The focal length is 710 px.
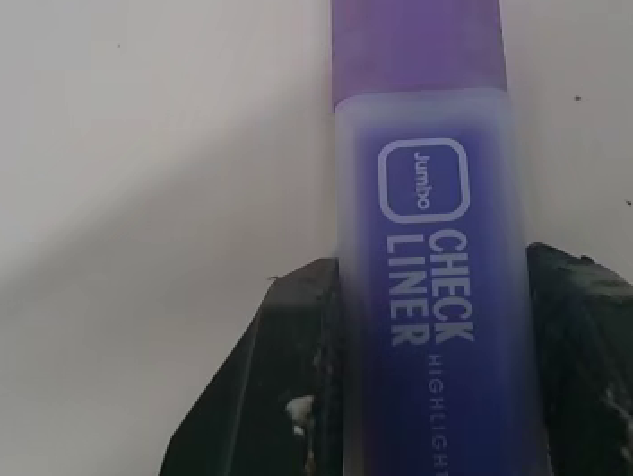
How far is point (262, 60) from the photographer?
119 millimetres

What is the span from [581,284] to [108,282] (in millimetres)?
72

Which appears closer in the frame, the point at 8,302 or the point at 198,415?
the point at 198,415

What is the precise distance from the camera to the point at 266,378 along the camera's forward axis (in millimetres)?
70

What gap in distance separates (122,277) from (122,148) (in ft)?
0.071

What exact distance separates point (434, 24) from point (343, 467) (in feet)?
0.197

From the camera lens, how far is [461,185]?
9.0 cm

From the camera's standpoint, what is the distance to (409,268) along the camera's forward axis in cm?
8.8

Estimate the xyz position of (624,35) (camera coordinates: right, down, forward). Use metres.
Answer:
(0.050, -0.033, 0.110)

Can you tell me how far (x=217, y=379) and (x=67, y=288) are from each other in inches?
2.07

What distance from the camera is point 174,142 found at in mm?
118

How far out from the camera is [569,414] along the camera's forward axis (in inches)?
2.92

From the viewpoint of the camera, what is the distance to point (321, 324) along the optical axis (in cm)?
7.5

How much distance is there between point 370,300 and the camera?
8.7cm

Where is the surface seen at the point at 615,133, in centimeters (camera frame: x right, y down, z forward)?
(4.7, -1.6, 10.7)

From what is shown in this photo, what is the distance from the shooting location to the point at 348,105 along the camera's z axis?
97 mm

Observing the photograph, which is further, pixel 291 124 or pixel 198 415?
pixel 291 124

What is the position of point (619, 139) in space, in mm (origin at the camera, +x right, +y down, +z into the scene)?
(47, -15, 106)

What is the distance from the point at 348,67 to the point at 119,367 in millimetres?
56

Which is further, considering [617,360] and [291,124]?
[291,124]
